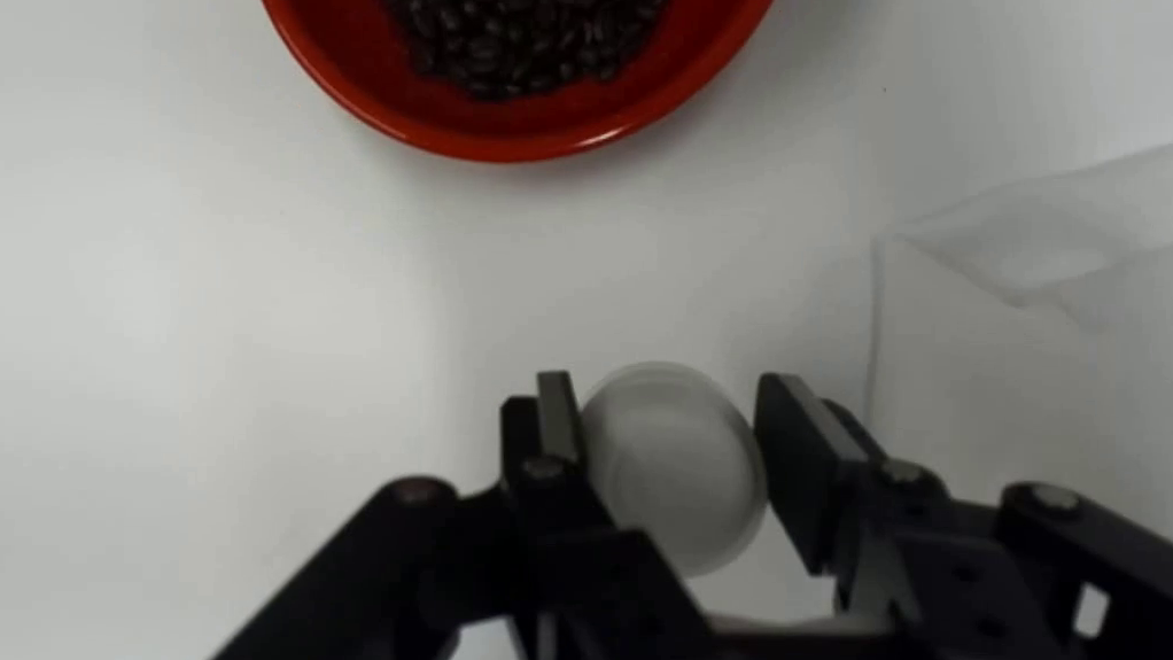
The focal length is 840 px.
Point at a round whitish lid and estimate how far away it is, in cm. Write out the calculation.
Position in the image: (676, 473)
Endpoints: (615, 373), (736, 555)
Size in the image = √((736 - 615)² + (555 - 373)²) = 219 px
Physical size ≈ 4.1 cm
Depth = focal length × physical size / size in the image = 840 × 4.1 / 219 = 15.7 cm
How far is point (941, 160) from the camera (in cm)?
27.7
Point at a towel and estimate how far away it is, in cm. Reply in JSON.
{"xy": [1050, 379], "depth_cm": 23.4}
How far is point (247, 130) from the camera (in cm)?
31.1
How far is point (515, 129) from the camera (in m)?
0.274
